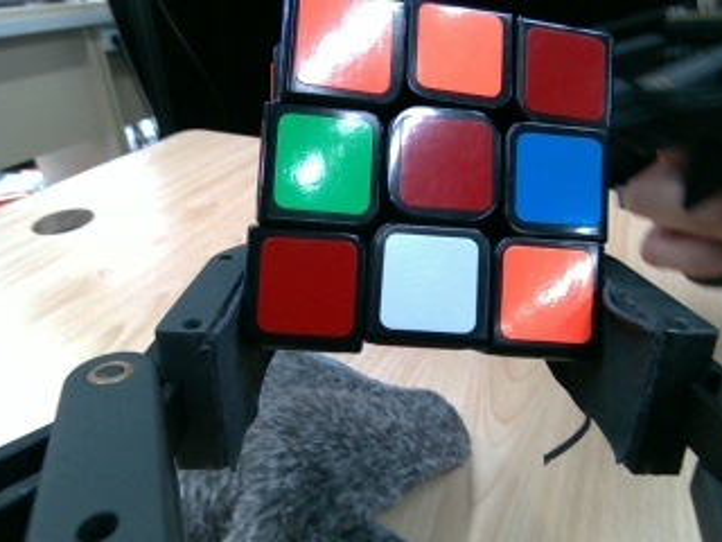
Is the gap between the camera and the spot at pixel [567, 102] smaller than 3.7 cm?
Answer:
No
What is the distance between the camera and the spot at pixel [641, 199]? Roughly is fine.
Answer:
The spot at pixel [641, 199] has a depth from the camera of 20 cm.
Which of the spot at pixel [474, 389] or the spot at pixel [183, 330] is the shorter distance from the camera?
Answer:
Checking the spot at pixel [474, 389] against the spot at pixel [183, 330], the one with less depth is the spot at pixel [183, 330].
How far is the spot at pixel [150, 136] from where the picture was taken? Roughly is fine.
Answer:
The camera is separated from the spot at pixel [150, 136] by 189 cm.
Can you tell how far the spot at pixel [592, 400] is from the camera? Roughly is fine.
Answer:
Seen from the camera, the spot at pixel [592, 400] lies at a depth of 9 cm.
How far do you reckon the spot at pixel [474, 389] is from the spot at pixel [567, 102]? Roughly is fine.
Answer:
A string stretched from the spot at pixel [474, 389] to the spot at pixel [567, 102] would measure 19 cm.
